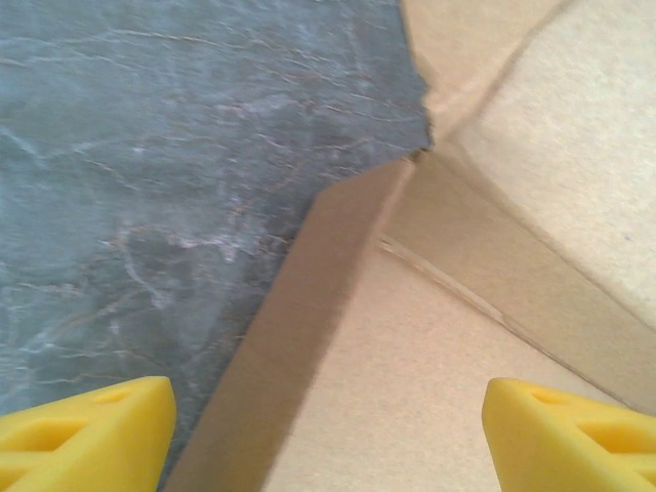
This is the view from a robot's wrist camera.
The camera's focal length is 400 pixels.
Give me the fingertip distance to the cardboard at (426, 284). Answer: 8.3 cm
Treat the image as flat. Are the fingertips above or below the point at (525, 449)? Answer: above
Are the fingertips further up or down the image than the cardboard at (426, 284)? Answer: down
